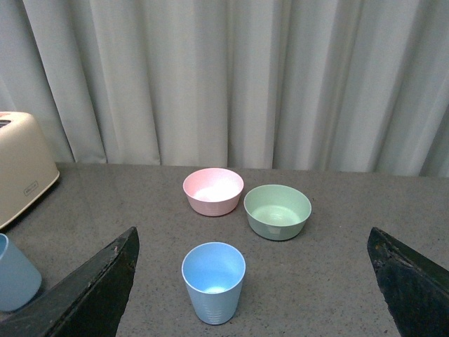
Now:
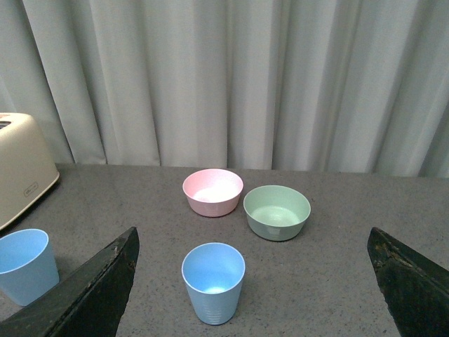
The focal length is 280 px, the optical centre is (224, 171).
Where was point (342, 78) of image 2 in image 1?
[343, 77]
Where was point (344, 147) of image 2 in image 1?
[345, 147]
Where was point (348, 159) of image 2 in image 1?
[349, 158]
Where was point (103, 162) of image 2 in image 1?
[103, 161]
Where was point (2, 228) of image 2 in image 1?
[2, 227]
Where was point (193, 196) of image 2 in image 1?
[194, 195]
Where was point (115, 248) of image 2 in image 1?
on the gripper
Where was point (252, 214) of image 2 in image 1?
[252, 213]
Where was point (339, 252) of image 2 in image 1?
[339, 252]
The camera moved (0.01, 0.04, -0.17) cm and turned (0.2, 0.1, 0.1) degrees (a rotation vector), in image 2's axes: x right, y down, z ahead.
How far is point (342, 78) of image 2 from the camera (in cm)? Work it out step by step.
In image 1: (343, 77)
Lens distortion: small
Corrected for the turn = (343, 77) rotated by (-0.2, -0.1, -0.1) degrees = (342, 78)
Shift in x = 342 - 342 = 0 px, too small to triangulate
Estimated depth ≈ 62.2 cm
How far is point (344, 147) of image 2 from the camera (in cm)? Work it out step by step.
In image 1: (345, 147)
Lens distortion: small
Corrected for the turn = (345, 147) rotated by (-0.2, -0.1, -0.1) degrees = (344, 148)
Shift in y = 148 - 147 = 1 px, too small to triangulate
Estimated depth ≈ 69.8 cm
